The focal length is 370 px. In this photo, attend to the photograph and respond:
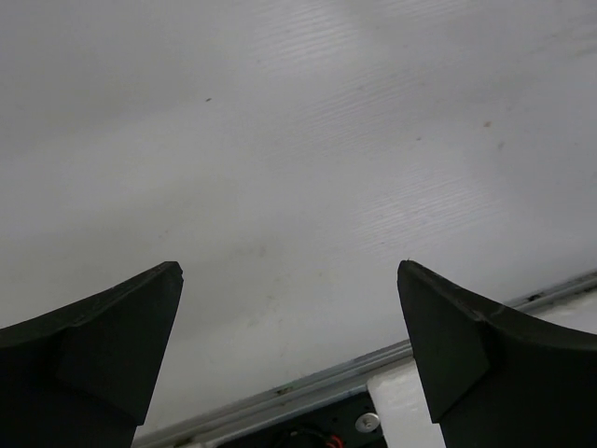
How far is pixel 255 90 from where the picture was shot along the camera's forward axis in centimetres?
31.1

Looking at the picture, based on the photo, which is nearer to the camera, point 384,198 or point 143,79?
point 143,79

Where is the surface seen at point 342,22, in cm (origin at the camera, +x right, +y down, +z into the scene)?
(3.5, -17.4, 30.5)

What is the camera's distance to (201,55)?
0.976ft

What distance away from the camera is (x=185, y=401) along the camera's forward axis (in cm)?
40.0

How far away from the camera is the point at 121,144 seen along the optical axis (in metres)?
0.311

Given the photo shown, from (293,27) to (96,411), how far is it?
0.302 metres

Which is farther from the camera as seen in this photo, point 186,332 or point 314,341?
point 314,341

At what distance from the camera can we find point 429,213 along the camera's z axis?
0.370 m

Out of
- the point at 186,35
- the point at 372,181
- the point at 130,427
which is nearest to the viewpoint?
the point at 130,427

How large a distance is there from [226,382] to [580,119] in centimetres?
45.8

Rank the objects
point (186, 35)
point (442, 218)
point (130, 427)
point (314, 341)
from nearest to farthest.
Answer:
point (130, 427)
point (186, 35)
point (442, 218)
point (314, 341)

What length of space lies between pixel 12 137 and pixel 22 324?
0.966ft

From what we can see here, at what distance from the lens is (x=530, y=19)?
0.325 meters

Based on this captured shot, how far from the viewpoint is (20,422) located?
0.068 m

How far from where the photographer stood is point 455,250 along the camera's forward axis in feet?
1.272

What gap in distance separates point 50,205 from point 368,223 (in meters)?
0.292

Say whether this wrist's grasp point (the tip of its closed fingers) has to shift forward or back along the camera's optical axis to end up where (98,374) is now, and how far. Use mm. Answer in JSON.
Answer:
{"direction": "back", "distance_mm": 59}

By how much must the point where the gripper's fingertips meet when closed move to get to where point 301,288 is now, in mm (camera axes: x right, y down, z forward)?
(6, 45, 227)

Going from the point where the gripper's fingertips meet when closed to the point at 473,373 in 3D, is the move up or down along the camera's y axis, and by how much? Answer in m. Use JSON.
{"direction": "down", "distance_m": 0.018}

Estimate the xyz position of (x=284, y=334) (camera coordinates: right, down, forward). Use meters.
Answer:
(-0.017, 0.113, 0.391)

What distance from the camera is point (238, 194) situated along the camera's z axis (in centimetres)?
33.8

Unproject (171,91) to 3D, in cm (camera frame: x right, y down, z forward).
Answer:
(-10.8, -11.5, 30.3)

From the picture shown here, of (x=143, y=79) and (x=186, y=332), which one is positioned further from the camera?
(x=186, y=332)

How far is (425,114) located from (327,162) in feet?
0.334

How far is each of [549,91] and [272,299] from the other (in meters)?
0.339

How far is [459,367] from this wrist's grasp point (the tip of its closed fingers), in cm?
7.6
